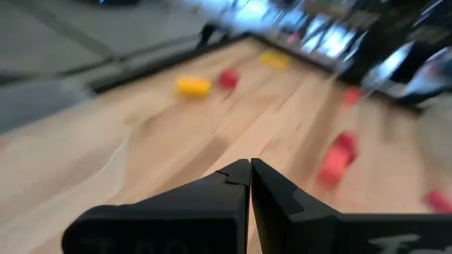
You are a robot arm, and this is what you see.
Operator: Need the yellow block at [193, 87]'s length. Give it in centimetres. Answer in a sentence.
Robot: The estimate for the length of the yellow block at [193, 87] is 6.0cm.
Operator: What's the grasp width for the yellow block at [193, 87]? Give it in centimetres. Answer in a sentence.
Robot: The real width of the yellow block at [193, 87] is roughly 3.4cm.
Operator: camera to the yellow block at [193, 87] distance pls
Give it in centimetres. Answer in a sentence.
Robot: The estimated depth of the yellow block at [193, 87] from the camera is 43.4cm.
